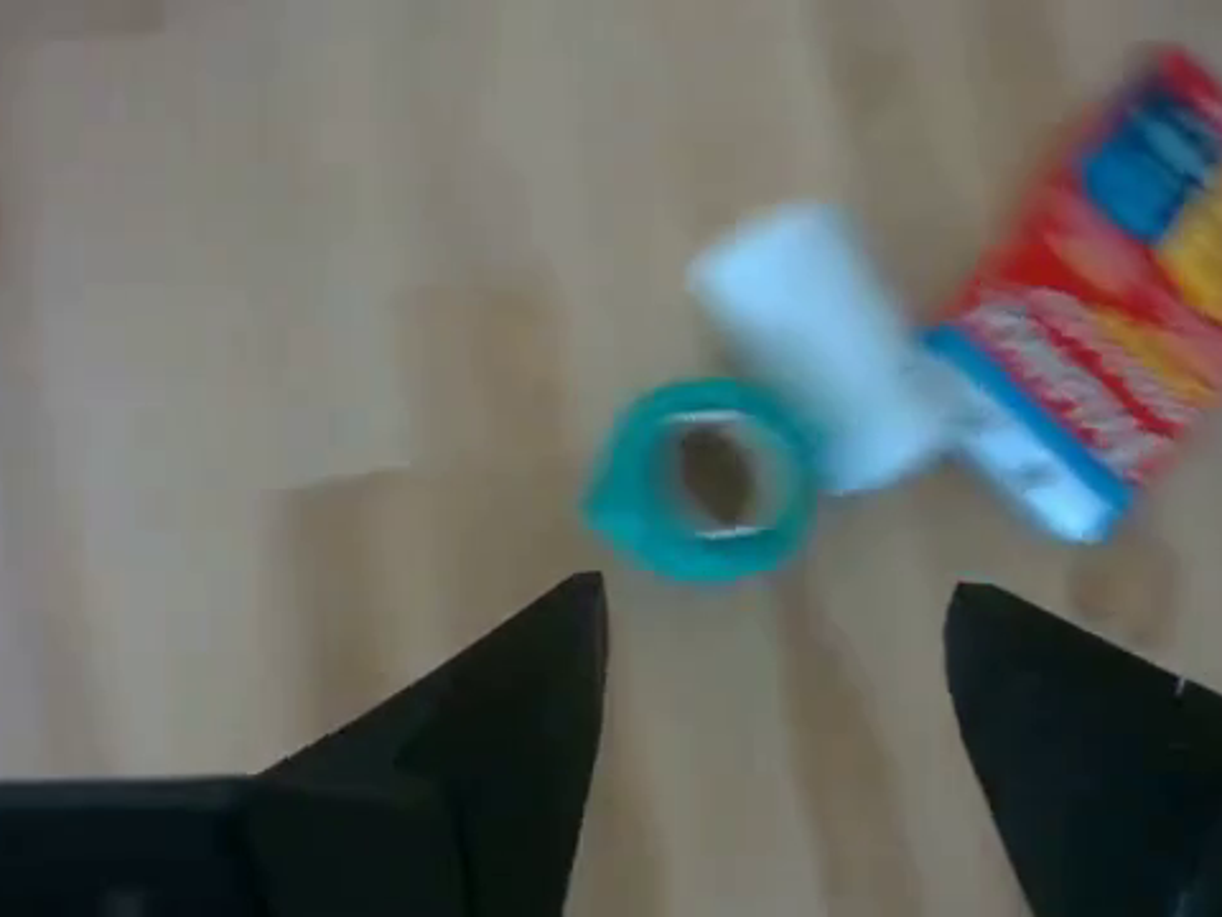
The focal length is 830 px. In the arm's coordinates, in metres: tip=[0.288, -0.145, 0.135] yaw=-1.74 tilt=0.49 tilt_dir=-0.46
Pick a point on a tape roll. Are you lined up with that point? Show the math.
Tape roll: pixel (701, 480)
Spot straight below the gripper: (679, 587)
Error right in the image ≈ 0.005 m
Error up in the image ≈ 0.028 m
Image right, in the arm's axes = (cos(yaw), sin(yaw)) = (cos(-1.74), sin(-1.74)) = (-0.168, -0.986)
Image up, in the arm's axes = (-sin(yaw), cos(yaw)) = (0.986, -0.168)
Move = error right × image right + error up × image up = 0.005 × (-0.168, -0.986) + 0.028 × (0.986, -0.168) = (0.027, -0.010) m
Goal = tip + move = (0.288, -0.145) + (0.027, -0.010) = (0.315, -0.155) m
Distance to move = √(0.027² + (-0.010)²) = 0.029 m
Lined up (within 0.02 m)? 0.029 ≥ 0.02, so no
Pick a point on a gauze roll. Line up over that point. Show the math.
Gauze roll: pixel (810, 345)
Spot straight below the gripper: (679, 587)
Error right in the image ≈ 0.027 m
Error up in the image ≈ 0.057 m
Image right, in the arm's axes = (cos(yaw), sin(yaw)) = (cos(-1.74), sin(-1.74)) = (-0.168, -0.986)
Image up, in the arm's axes = (-sin(yaw), cos(yaw)) = (0.986, -0.168)
Move = error right × image right + error up × image up = 0.027 × (-0.168, -0.986) + 0.057 × (0.986, -0.168) = (0.052, -0.036) m
Goal = tip + move = (0.288, -0.145) + (0.052, -0.036) = (0.340, -0.181) m
Distance to move = √(0.052² + (-0.036)²) = 0.063 m
Already lined up (within 0.02 m)? 0.063 ≥ 0.02, so no
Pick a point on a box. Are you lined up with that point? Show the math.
Box: pixel (1144, 291)
Spot straight below the gripper: (679, 587)
Error right in the image ≈ 0.121 m
Error up in the image ≈ 0.077 m
Image right, in the arm's axes = (cos(yaw), sin(yaw)) = (cos(-1.74), sin(-1.74)) = (-0.168, -0.986)
Image up, in the arm's axes = (-sin(yaw), cos(yaw)) = (0.986, -0.168)
Move = error right × image right + error up × image up = 0.121 × (-0.168, -0.986) + 0.077 × (0.986, -0.168) = (0.056, -0.132) m
Goal = tip + move = (0.288, -0.145) + (0.056, -0.132) = (0.344, -0.277) m
Distance to move = √(0.056² + (-0.132)²) = 0.143 m
Lined up (within 0.02 m)? 0.143 ≥ 0.02, so no
